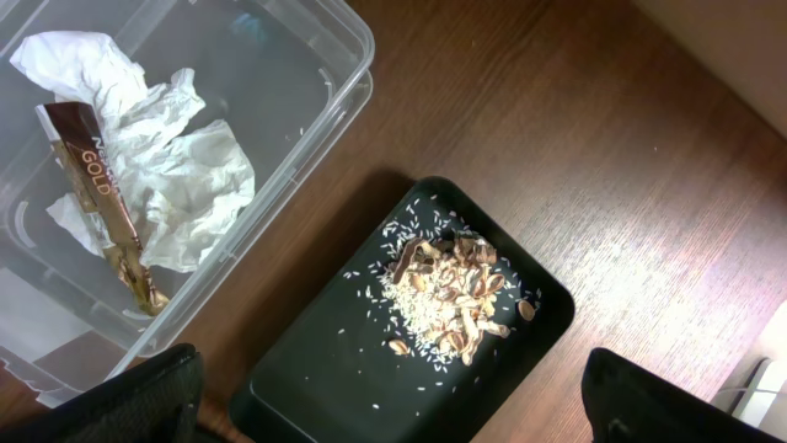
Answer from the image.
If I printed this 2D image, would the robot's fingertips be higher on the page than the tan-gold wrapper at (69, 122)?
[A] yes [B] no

B

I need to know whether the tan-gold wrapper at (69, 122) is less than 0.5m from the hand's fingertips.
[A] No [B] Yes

B

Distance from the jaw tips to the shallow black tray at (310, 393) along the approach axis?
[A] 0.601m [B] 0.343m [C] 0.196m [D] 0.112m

C

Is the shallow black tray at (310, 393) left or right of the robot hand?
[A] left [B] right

A

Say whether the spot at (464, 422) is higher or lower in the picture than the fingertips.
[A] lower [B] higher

A

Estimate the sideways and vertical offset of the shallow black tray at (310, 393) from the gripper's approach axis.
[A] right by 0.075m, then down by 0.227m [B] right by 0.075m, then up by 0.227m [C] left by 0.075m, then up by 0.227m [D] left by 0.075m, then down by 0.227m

D

